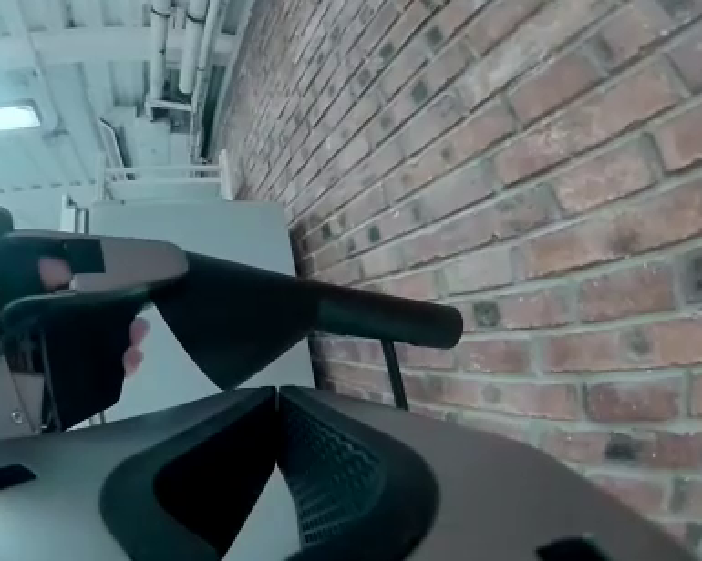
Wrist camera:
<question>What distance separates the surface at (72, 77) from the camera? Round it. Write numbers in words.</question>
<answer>Thirty-five inches</answer>
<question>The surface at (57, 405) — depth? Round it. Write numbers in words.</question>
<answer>Three inches</answer>
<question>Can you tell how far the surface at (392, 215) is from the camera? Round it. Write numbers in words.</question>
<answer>Nineteen inches</answer>
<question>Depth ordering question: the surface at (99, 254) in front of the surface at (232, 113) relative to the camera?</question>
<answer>Yes</answer>
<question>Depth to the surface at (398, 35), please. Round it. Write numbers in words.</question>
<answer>Fifteen inches</answer>
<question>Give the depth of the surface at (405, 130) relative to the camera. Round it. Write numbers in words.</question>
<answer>Seventeen inches</answer>
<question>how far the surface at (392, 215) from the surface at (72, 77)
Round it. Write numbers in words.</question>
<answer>Eighty-six inches</answer>
